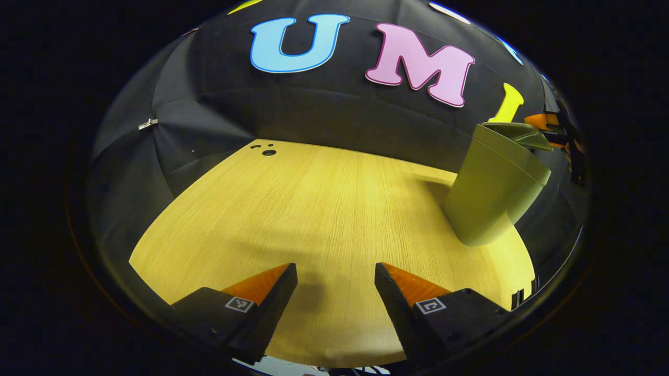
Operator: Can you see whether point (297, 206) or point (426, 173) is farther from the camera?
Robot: point (426, 173)
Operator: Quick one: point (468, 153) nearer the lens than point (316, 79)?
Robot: yes
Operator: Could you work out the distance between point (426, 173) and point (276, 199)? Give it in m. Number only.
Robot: 0.584
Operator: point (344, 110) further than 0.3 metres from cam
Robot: yes
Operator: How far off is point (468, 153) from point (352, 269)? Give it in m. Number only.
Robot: 0.412
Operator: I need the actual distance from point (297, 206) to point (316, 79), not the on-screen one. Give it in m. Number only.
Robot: 0.465
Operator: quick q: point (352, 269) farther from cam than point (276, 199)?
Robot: no
